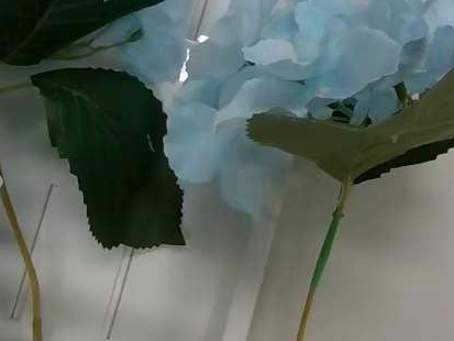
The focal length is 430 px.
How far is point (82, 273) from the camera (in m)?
0.238
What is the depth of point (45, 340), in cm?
23.3
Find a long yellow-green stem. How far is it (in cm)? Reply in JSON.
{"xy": [332, 231], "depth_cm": 27.5}
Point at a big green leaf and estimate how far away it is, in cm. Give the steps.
Pixel: (113, 136)
Edges: (89, 68), (145, 247)
Apparent size = √((145 - 89)² + (247 - 68)²) = 188 px
Physical size ≈ 9.5 cm
Depth = focal length · physical size / apparent size = 430 · 9.5 / 188 = 21.7 cm
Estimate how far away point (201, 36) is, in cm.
25.5
